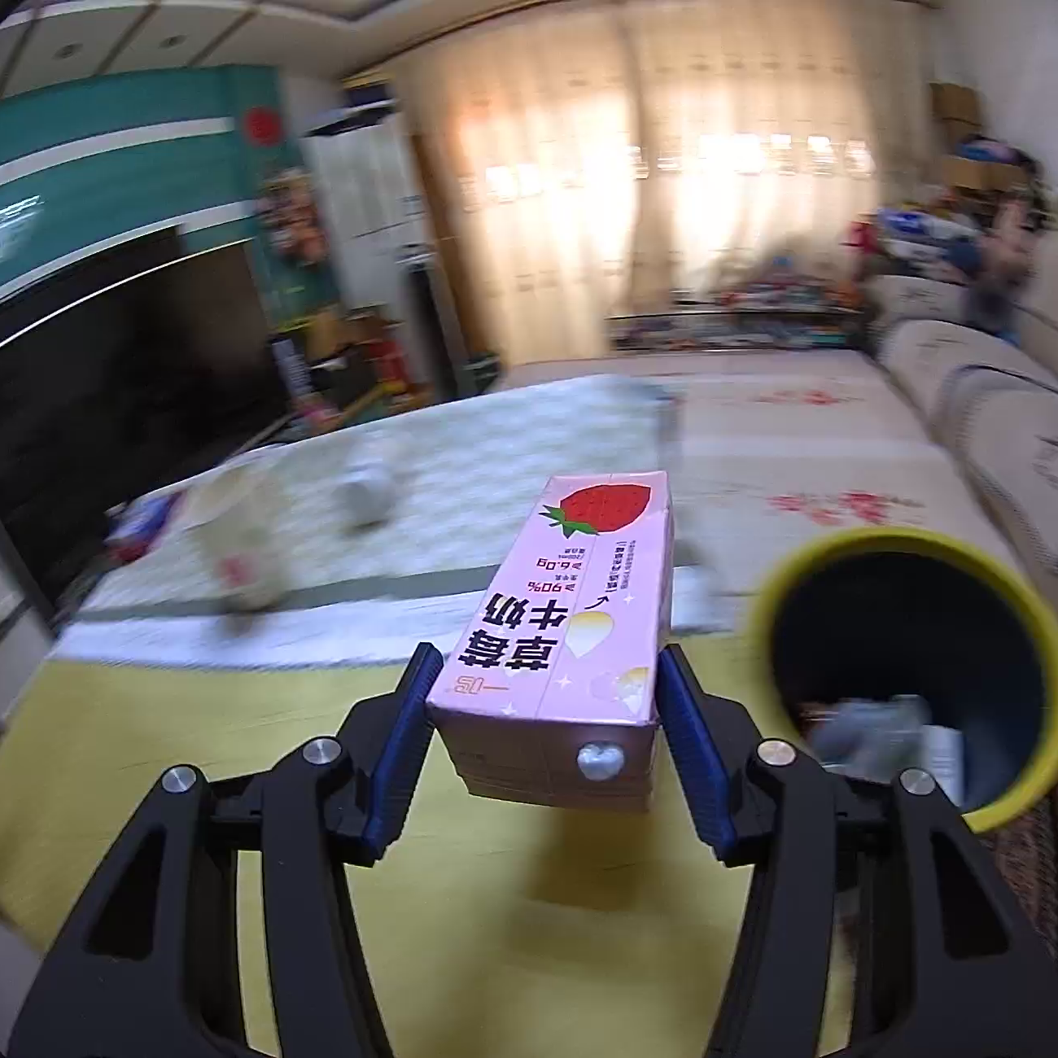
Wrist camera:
**Question:** The milk carton at 577,607 less wide than 3 cm? True or false?
**Answer:** false

**Question:** Find the depth of the milk carton at 577,607.
**Answer:** I'd say 12.5 cm.

